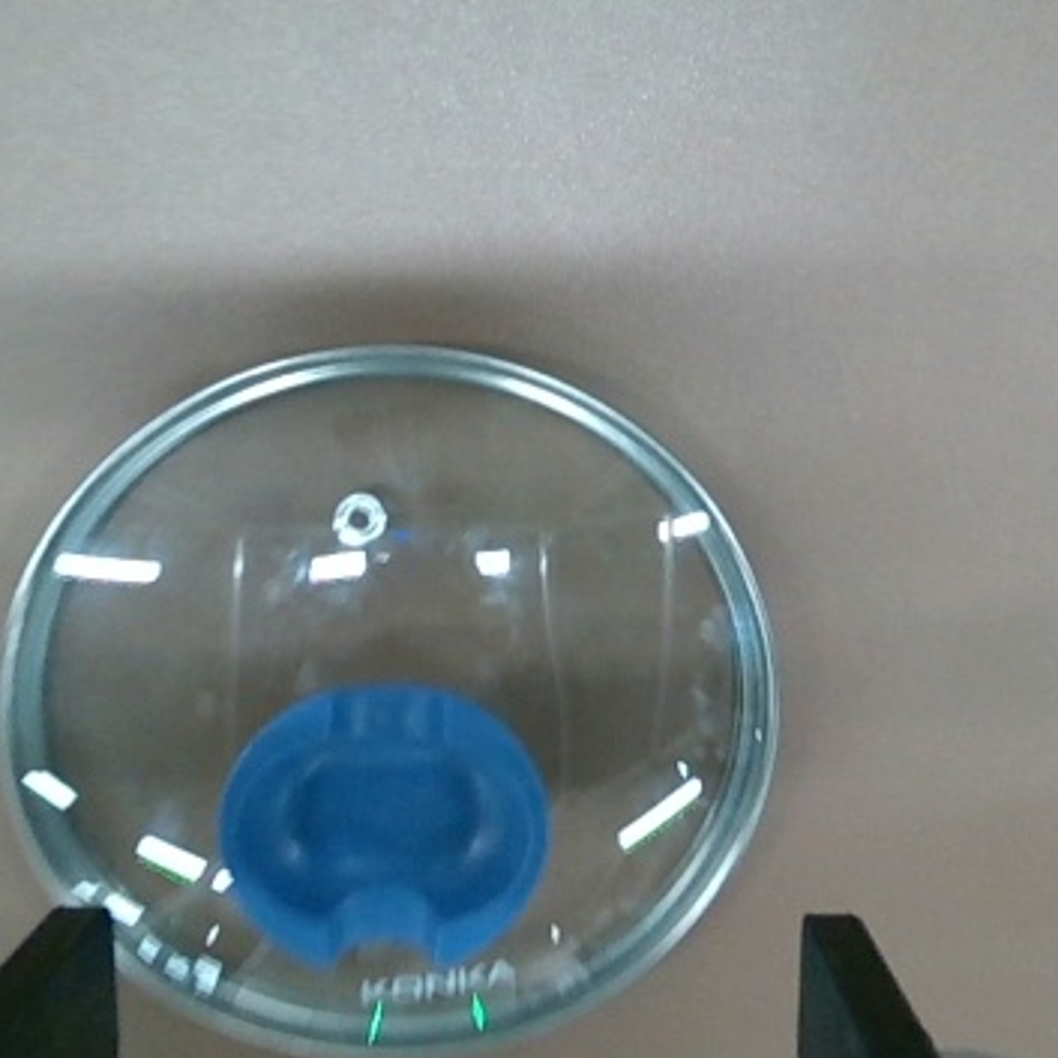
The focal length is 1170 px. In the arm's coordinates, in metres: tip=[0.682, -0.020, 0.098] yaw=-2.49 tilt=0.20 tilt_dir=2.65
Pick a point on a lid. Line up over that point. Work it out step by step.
Lid: at (391, 660)
Where the gripper would land: (457, 757)
Gap right in the picture ≈ -0.014 m
Gap up in the picture ≈ -0.002 m
Picture right, in the arm's axes = (cos(yaw), sin(yaw)) = (cos(-2.49), sin(-2.49)) = (-0.795, -0.606)
Picture up, in the arm's axes = (-sin(yaw), cos(yaw)) = (0.606, -0.795)
Move = gap right * picture right + gap up * picture up = -0.014 * (-0.795, -0.606) + (-0.002) * (0.606, -0.795) = (0.010, 0.010) m
Target = tip + move = (0.682, -0.020) + (0.010, 0.010) = (0.692, -0.010) m
Length of the move = sqrt(0.010^2 + 0.010^2) = 0.014 m
Lined up before the move (within 0.02 m)? 0.014 < 0.02, so yes
